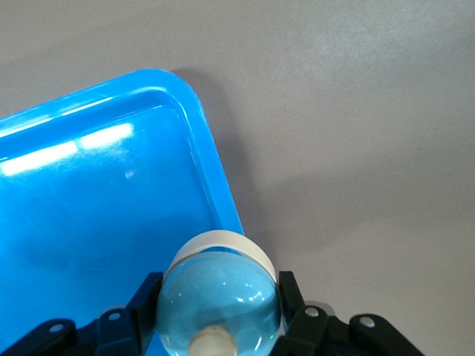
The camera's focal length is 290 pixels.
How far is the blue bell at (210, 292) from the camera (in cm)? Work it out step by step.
Actual size ≈ 5.5 cm
Edge pixels: (159, 292), (278, 292)
Apparent size = 278 - 159 = 119 px
Depth = focal length · actual size / apparent size = 290 · 5.5 / 119 = 13.4 cm
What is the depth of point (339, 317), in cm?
27.1
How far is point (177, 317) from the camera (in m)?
0.124
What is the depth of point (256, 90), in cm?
22.2
